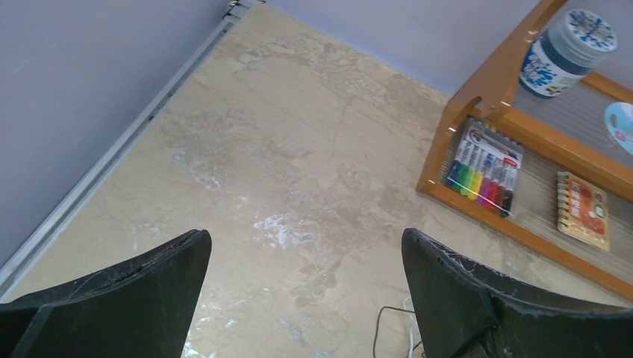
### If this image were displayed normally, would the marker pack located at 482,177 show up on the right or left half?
right

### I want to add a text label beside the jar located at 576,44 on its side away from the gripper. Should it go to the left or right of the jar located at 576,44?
right

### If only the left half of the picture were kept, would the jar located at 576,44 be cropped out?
yes

